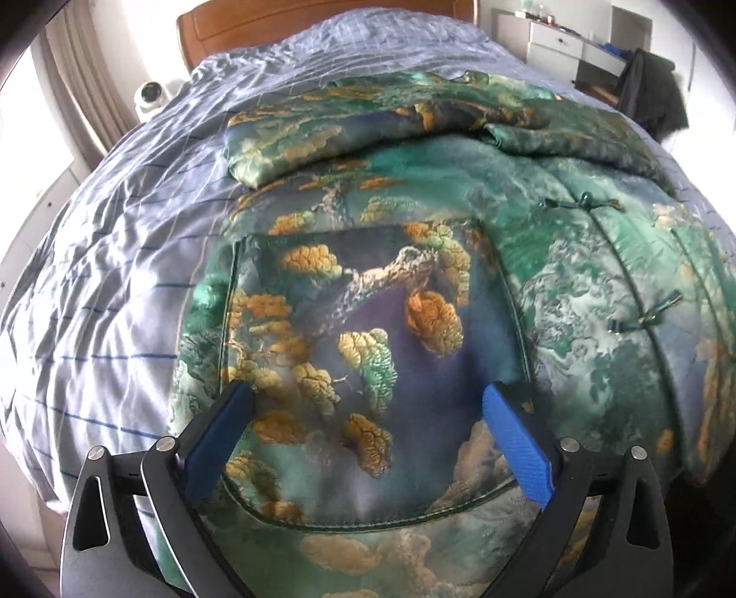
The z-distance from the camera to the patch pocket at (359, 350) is 11 cm.
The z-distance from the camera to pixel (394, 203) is 16 cm.
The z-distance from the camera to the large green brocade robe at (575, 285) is 12 cm.
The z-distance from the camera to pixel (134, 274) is 18 cm.
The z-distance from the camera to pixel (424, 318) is 12 cm.
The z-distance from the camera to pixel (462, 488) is 9 cm.
